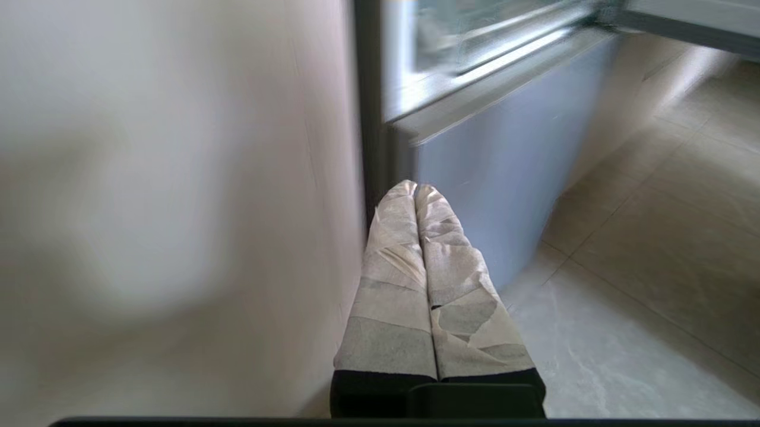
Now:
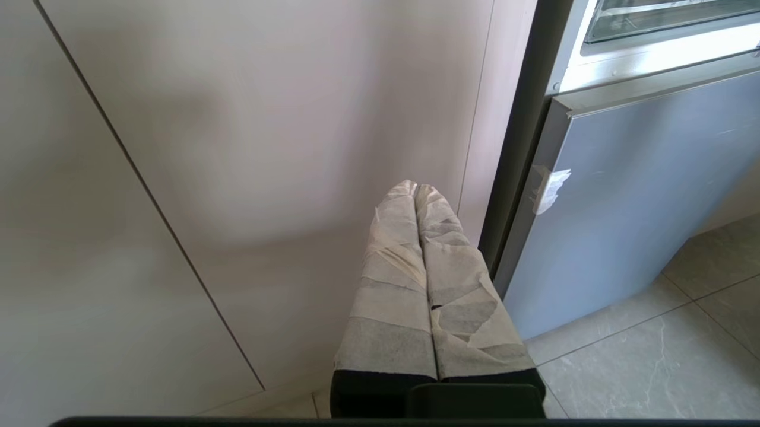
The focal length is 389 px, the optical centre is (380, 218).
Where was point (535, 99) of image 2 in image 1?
[375, 127]
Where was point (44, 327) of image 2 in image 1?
out of view
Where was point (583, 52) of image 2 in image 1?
[414, 69]
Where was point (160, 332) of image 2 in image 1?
out of view
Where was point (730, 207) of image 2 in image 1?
[575, 167]
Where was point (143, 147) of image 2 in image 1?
out of view
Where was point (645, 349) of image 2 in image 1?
[544, 317]
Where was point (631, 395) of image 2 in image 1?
[543, 365]
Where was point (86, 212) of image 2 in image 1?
out of view
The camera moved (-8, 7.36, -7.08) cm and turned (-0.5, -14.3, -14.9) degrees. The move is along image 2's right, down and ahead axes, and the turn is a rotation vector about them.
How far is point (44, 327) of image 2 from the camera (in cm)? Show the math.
In image 1: out of view, so can't triangulate
Estimated depth ~ 54.4 cm
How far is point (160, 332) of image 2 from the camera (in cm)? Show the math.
In image 1: out of view, so can't triangulate
Estimated depth ~ 64.6 cm
